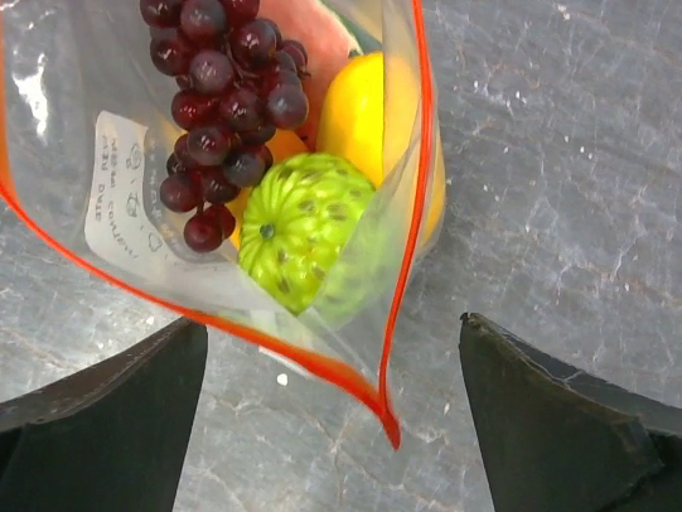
Can you tell if the spot at (449, 125) is more than 21in away from the camera? (yes/no) No.
What's the depth of the spot at (533, 370) in this frame? Looks like 3.9in.
How do the spot at (259, 196) and the spot at (349, 493) compare, which is closer to the camera? That would be the spot at (259, 196).
Estimate how far from the lens the spot at (503, 290) is. Depth: 13.3in.
How far is the spot at (359, 170) from where the picture was taken? Estimated at 8.3in.
